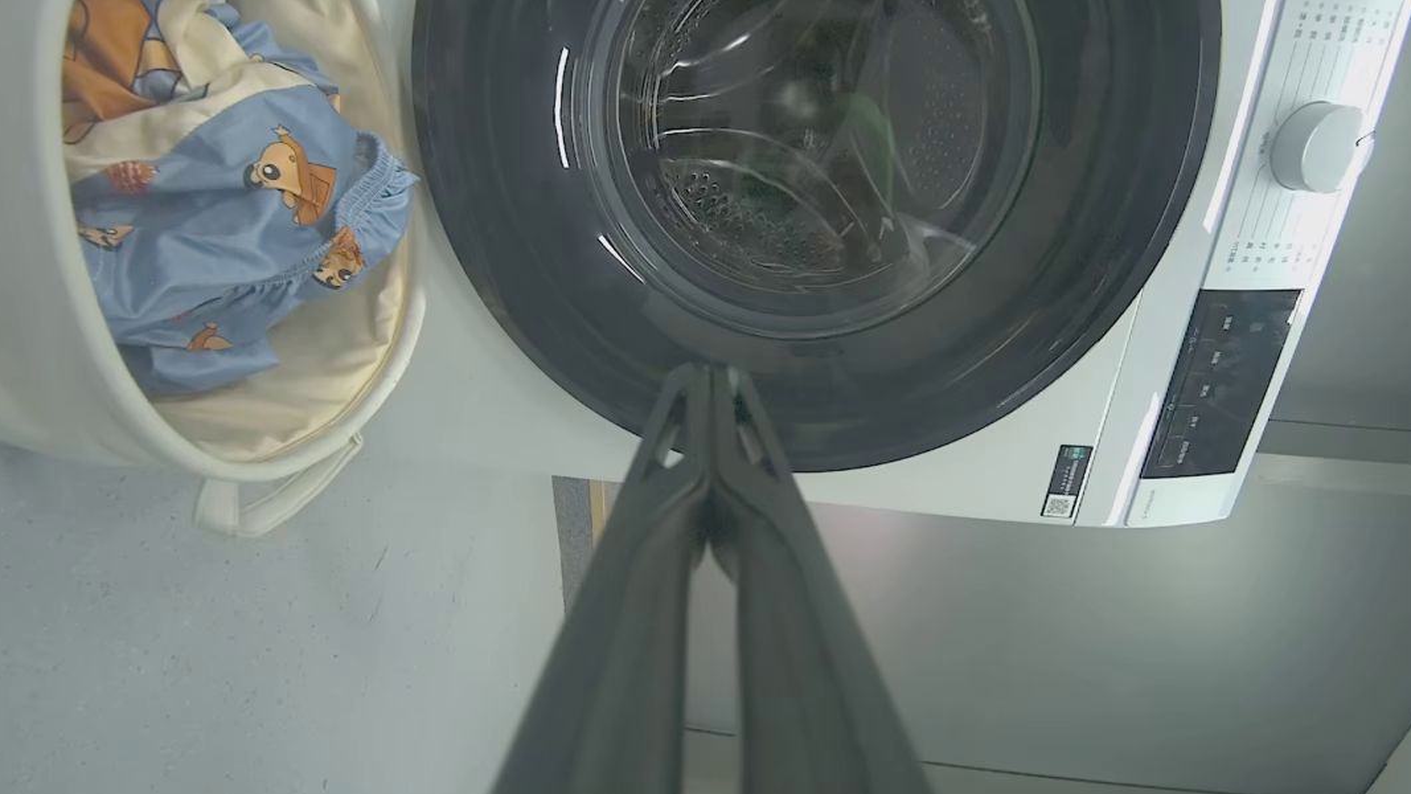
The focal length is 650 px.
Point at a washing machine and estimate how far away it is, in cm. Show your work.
Pixel: (893, 119)
Opposite edges: (416, 133), (1349, 194)
Apparent size = sqrt((1349 - 416)**2 + (194 - 133)**2) = 935 px
Physical size ~ 60.7 cm
Depth = focal length * physical size / apparent size = 650 * 60.7 / 935 = 42.2 cm
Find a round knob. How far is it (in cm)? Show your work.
Pixel: (1316, 139)
Opposite edges: (1309, 190), (1323, 101)
Apparent size = sqrt((1323 - 1309)**2 + (190 - 101)**2) = 90 px
Physical size ~ 5.5 cm
Depth = focal length * physical size / apparent size = 650 * 5.5 / 90 = 39.7 cm
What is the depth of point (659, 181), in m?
0.478
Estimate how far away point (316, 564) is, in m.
0.707
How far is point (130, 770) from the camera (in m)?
0.490
